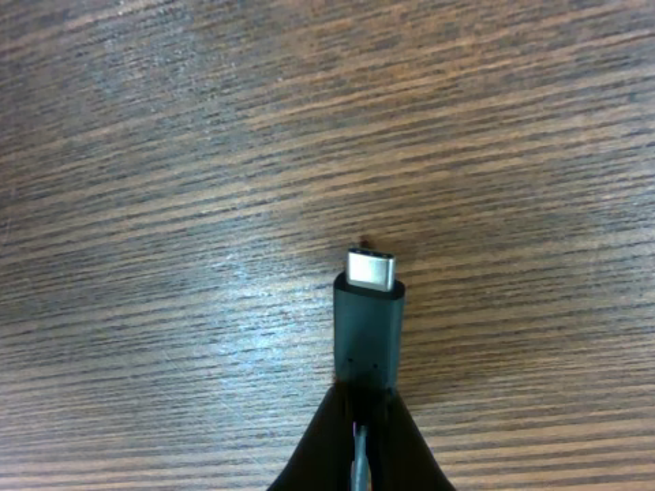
Query: In three-dimensional space, how far apart are the spot at (435, 87) and the spot at (240, 461)?
Result: It comes to 10.1cm.
Query: How far away from the viewer does the spot at (204, 359) sit?
Result: Roughly 9.7cm.
Query: Which is nearer to the camera, would you say: the spot at (610, 424) or the spot at (486, 191)?
Result: The spot at (486, 191) is closer.
Query: What's the camera's distance to the spot at (435, 87)?
Result: Its depth is about 6.2cm.
Query: what is distance of the spot at (210, 303) to the camera
Result: The camera is 8.9cm from the spot at (210, 303).
Query: Which is nearest the camera out of the spot at (169, 47) and the spot at (240, 461)?
Result: The spot at (169, 47), I think.
